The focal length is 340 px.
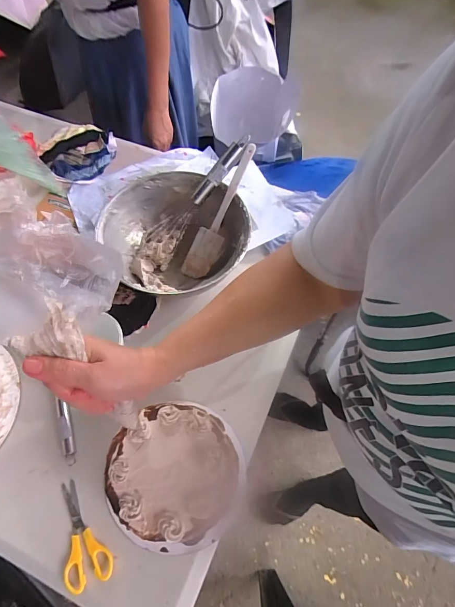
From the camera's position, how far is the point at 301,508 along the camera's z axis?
3.397 feet

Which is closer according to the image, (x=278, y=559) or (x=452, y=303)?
(x=452, y=303)

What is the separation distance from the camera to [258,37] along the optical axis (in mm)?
1216

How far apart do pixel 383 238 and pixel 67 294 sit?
241 millimetres

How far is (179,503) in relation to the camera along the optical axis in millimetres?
365

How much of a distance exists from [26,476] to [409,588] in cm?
110.7

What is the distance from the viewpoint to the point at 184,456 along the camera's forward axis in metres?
0.389

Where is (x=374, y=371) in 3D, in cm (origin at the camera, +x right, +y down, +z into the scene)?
(10.6, 5.3, 25.8)

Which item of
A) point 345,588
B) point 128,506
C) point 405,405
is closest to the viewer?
point 405,405

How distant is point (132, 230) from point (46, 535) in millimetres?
479

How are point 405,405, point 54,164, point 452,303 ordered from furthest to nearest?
point 54,164
point 405,405
point 452,303

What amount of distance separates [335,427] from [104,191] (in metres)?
0.598

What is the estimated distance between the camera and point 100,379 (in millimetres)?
282

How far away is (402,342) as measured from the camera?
235 mm

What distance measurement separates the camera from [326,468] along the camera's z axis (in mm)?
1079

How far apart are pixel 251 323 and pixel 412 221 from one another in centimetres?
16.9

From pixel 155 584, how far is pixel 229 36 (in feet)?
4.572

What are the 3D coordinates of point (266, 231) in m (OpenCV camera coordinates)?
(0.063, -0.123, 0.631)

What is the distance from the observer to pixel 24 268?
246mm

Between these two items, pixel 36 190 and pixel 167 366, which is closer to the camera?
pixel 167 366

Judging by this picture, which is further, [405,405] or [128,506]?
[128,506]

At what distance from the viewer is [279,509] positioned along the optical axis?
1039 mm

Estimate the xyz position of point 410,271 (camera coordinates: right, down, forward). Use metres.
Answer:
(0.112, -0.017, 0.224)
